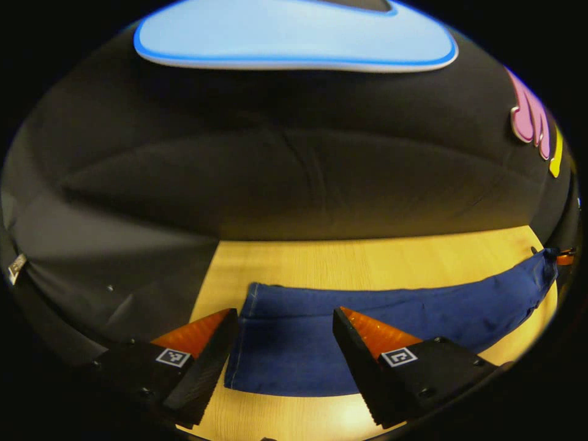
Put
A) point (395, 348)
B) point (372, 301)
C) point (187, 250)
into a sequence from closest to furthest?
point (395, 348) < point (372, 301) < point (187, 250)

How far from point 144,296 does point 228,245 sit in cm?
26.8

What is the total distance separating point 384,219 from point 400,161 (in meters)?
0.142

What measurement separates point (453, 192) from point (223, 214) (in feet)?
1.245

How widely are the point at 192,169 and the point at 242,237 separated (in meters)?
0.192

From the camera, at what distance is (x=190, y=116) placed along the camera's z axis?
0.148 metres

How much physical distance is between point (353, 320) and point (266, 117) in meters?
0.208

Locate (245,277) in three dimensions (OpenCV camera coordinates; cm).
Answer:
(-8.8, 11.8, 33.3)

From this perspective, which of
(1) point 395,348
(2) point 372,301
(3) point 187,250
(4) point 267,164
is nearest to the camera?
(1) point 395,348

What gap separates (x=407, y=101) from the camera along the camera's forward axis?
5.25 inches

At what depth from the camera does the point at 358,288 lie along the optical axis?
306mm

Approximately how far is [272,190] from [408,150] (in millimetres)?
180

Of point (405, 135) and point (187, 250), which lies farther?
point (187, 250)

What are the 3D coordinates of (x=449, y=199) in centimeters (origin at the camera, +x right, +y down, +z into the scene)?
(27.2, -4.2, 26.0)

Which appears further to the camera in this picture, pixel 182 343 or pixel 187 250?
pixel 187 250

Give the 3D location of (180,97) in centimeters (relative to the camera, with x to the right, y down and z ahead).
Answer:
(-10.5, -13.4, 12.7)

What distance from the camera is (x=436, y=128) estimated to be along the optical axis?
0.503 ft

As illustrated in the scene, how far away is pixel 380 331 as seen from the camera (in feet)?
0.322

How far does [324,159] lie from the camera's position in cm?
20.6

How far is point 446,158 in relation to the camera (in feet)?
0.613

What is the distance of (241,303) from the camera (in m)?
0.293

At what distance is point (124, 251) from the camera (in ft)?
0.913

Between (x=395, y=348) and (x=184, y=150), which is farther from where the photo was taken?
(x=184, y=150)
